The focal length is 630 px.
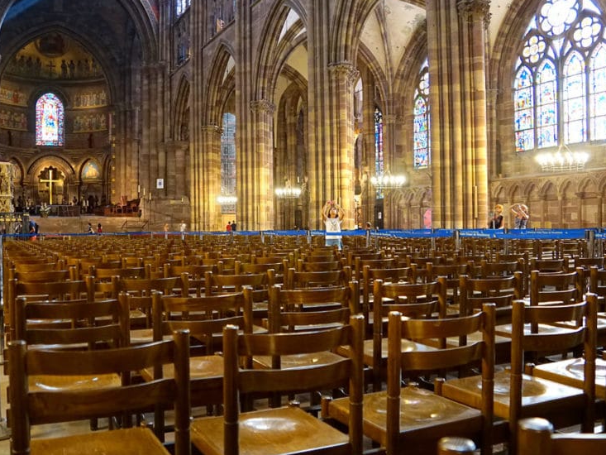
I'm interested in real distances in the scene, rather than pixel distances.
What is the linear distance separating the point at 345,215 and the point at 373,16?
13.5 meters

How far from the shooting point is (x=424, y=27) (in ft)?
108

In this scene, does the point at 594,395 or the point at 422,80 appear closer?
the point at 594,395

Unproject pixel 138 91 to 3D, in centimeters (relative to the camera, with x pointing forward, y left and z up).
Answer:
(4651, 1236, 1022)

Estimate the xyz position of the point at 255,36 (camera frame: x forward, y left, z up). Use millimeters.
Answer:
(30346, 2331, 9237)

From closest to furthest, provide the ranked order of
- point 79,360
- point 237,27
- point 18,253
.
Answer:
point 79,360 < point 18,253 < point 237,27

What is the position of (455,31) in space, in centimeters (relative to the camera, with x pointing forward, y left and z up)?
(1876, -447, 576)

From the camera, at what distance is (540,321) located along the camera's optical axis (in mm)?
3588

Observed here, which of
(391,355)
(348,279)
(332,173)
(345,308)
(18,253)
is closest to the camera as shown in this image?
(391,355)

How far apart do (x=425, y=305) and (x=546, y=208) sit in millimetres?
26130

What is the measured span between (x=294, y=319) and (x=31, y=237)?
82.4ft

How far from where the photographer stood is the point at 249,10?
1213 inches

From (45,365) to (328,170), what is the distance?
23.0 metres

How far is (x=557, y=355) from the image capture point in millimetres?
6329

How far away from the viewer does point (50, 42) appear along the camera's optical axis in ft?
174

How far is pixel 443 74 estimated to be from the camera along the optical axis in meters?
19.0

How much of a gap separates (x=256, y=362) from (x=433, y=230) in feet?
45.6

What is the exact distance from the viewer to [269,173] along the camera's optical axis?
1254 inches

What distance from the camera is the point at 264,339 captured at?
265 cm

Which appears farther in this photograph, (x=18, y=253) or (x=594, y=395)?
(x=18, y=253)

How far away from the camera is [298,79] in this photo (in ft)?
134

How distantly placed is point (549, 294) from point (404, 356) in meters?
2.33

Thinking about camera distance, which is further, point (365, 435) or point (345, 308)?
point (345, 308)
